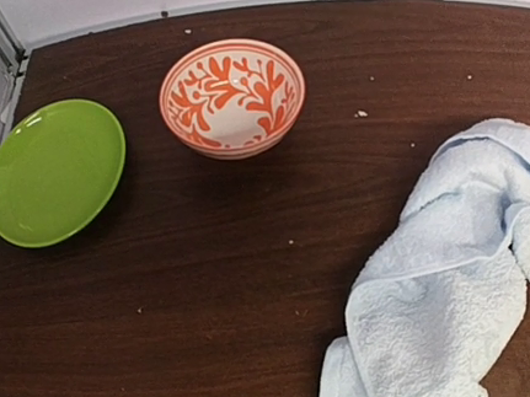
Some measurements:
Q1. Is the orange-patterned bowl at pixel (231, 97) over 8 cm wide? Answer yes or no.
A1. yes

Q2. The orange-patterned bowl at pixel (231, 97): which way does the green plate at pixel (54, 171) have to move to get there, right or left?
A2. right

Q3. in the photo, does the green plate at pixel (54, 171) have to go down or up to get to the orange-patterned bowl at pixel (231, 97)?
A3. up

